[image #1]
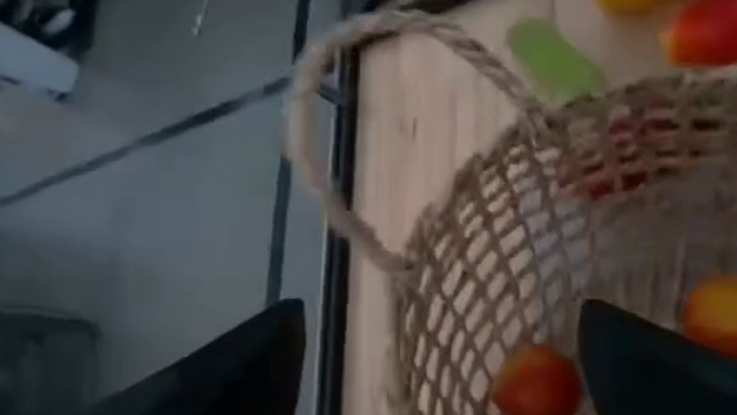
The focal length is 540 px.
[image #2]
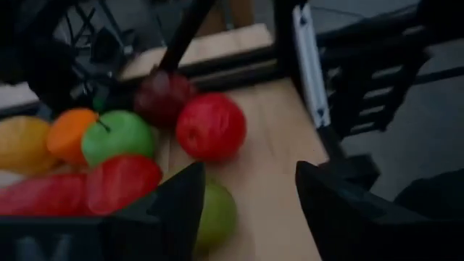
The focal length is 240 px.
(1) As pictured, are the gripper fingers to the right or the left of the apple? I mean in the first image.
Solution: Left.
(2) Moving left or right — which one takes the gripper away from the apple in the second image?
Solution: Right.
